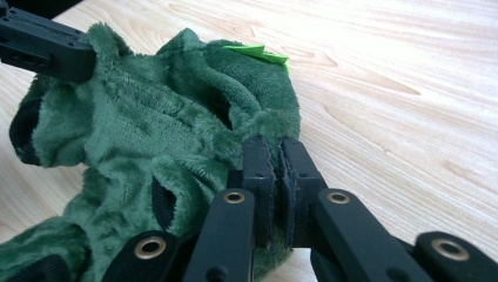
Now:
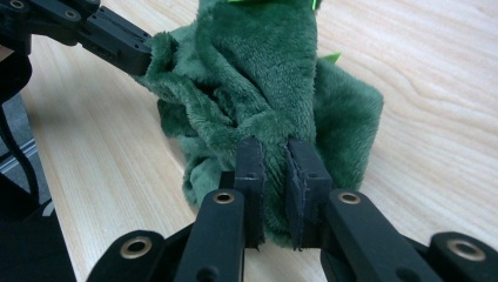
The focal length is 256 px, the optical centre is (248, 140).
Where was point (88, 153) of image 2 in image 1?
out of view
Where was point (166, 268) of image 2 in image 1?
on the gripper
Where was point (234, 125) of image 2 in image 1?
moved
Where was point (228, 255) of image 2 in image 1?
on the gripper
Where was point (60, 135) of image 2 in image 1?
out of view
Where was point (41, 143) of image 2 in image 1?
out of view
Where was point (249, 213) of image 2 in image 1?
on the gripper
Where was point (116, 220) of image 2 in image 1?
out of view
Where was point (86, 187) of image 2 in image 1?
out of view
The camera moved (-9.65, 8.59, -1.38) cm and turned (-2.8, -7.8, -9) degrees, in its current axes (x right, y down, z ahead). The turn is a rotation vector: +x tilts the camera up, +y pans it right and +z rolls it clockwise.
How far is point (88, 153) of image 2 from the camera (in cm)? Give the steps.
Same point in image 1: out of view, so can't triangulate
Estimated depth ~ 21.1 cm
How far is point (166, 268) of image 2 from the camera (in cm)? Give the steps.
Same point in image 1: it moves with the camera, so can't triangulate
Estimated depth ~ 5.5 cm
